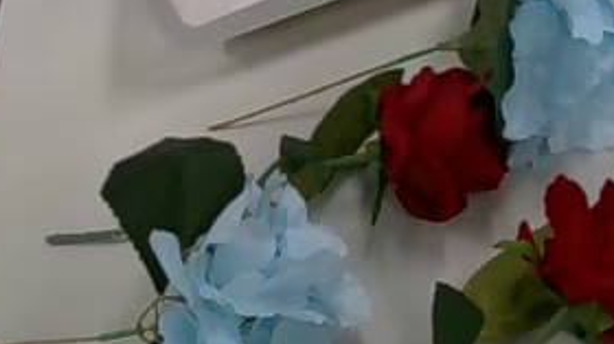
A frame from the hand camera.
(1) In a selfie-style mirrored version of this photo, is the dark leaf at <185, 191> on the left side?
Solution: no
(2) If x runs from the photo's left edge rightward, is the red rose at <437, 143>'s x minus the blue flower at <262, 318>'s x negative?
Solution: no
(3) Taking horizontal pixel position as a number rising toward the right, does the red rose at <437, 143> score higher than the blue flower at <262, 318>?
Solution: yes
(4) If you stood in front of the camera looking at it, would the dark leaf be on your left?
Solution: no
